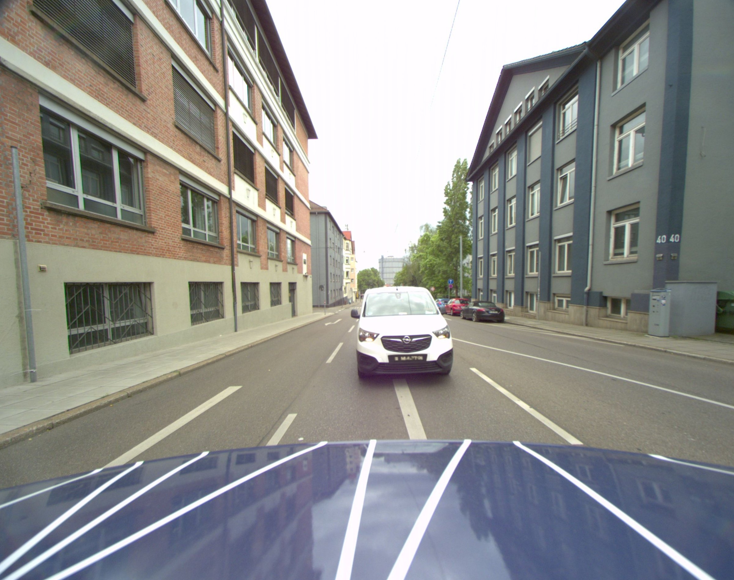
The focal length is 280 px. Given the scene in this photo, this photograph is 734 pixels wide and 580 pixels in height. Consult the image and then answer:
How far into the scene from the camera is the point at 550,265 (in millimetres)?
16261

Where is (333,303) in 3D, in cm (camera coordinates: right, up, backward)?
(-515, -225, -4395)

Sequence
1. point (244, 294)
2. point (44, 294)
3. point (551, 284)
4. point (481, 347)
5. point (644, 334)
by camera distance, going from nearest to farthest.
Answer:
point (44, 294)
point (481, 347)
point (644, 334)
point (244, 294)
point (551, 284)

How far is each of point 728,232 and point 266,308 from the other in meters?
20.3

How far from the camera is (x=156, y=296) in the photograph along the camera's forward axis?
848cm

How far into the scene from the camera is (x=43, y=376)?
5.55m

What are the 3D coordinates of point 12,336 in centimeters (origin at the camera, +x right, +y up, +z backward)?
(-634, -84, -513)

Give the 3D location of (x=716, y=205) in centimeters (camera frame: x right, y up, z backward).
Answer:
(1221, 291, -957)

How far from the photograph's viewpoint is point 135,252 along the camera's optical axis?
7874 mm

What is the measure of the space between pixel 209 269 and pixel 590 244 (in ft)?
56.1

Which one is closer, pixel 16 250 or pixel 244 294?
pixel 16 250

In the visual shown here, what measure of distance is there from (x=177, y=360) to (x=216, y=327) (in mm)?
3850

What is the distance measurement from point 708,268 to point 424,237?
139ft

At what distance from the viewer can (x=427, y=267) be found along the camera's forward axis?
4808cm

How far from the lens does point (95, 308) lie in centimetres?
693

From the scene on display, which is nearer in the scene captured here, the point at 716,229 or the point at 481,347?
the point at 481,347

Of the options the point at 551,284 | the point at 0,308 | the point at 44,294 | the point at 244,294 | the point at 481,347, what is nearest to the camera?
the point at 0,308

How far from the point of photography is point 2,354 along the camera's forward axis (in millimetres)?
4996

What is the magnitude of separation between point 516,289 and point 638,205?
31.7 feet

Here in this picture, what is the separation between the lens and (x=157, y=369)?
6929 mm

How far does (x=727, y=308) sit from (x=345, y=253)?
190ft

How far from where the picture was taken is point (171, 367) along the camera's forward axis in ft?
23.2

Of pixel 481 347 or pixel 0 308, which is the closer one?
pixel 0 308
